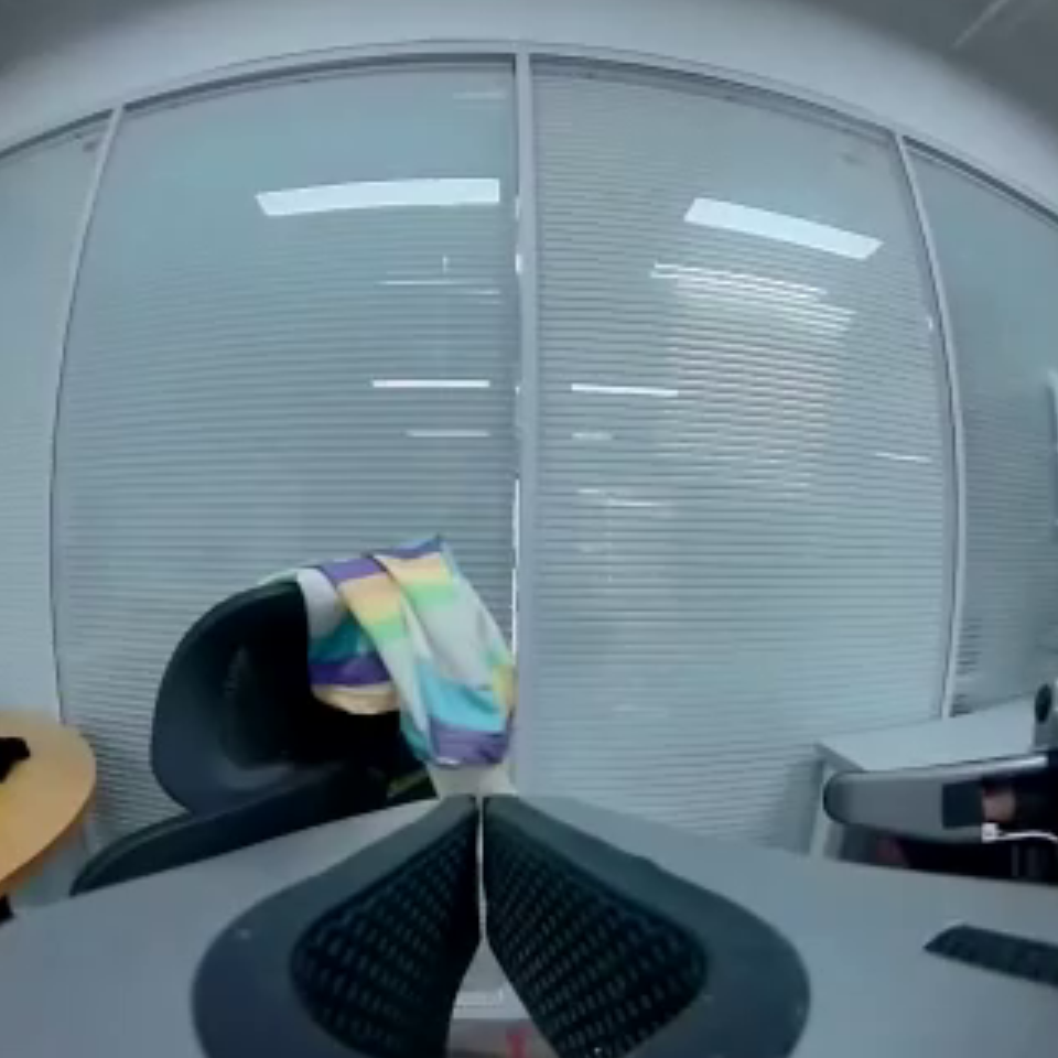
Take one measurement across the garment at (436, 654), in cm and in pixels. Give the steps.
True size ≈ 14.1 cm
Edge pixels: (309, 665), (506, 649)
Apparent size = sqrt((506 - 309)^2 + (665 - 649)^2) = 198 px
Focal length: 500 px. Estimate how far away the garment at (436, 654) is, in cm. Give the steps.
Depth = focal length * true size / apparent size = 500 * 14.1 / 198 = 35.6 cm
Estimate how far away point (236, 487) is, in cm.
94.3
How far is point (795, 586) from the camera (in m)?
0.945
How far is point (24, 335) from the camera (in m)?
0.923
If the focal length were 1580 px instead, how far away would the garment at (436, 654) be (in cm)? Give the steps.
Depth = focal length * true size / apparent size = 1580 * 14.1 / 198 = 112.5 cm
